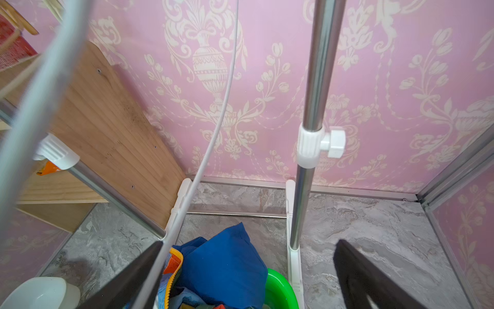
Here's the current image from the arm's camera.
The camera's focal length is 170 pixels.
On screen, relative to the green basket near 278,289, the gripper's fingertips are higher.
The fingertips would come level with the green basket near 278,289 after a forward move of 141mm.
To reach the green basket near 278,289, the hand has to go right.
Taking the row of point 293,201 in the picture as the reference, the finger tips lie below it.
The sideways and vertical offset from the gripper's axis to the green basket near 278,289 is 63mm to the right and 312mm down.
